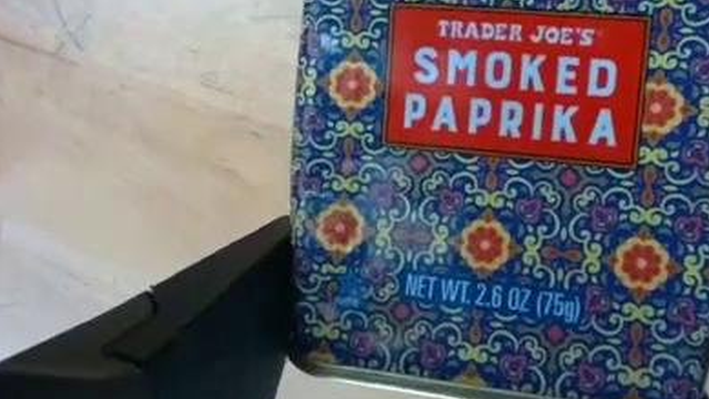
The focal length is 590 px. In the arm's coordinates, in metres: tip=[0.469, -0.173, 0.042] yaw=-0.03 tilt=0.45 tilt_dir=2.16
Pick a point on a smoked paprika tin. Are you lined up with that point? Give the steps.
Smoked paprika tin: pixel (529, 79)
Spot straight below the gripper: (493, 243)
Offset right in the image ~ 0.010 m
Offset up in the image ~ 0.027 m
Image right, in the arm's axes = (cos(yaw), sin(yaw)) = (cos(-0.03), sin(-0.03)) = (1.000, -0.030)
Image up, in the arm's axes = (-sin(yaw), cos(yaw)) = (0.030, 1.000)
Move = offset right * image right + offset up * image up = 0.010 * (1.000, -0.030) + 0.027 * (0.030, 1.000) = (0.011, 0.027) m
Goal = tip + move = (0.469, -0.173) + (0.011, 0.027) = (0.480, -0.146) m
Distance to move = sqrt(0.011**2 + 0.027**2) = 0.029 m
Lined up (within 0.02 m)? 0.029 >= 0.02, so no
